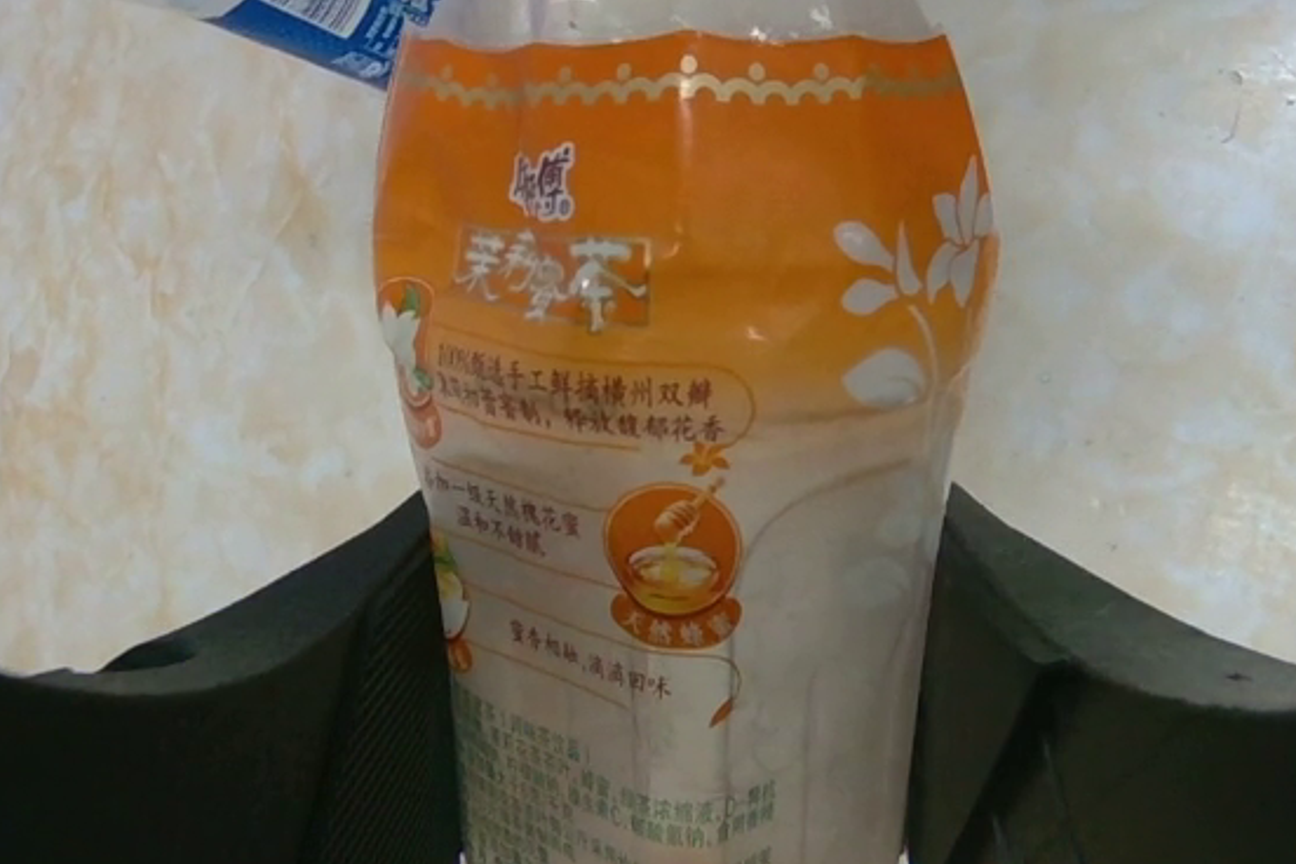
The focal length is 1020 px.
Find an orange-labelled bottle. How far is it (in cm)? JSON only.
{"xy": [689, 358], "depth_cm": 7.9}
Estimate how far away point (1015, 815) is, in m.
0.085
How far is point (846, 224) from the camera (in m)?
0.079
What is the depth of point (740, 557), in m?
0.085
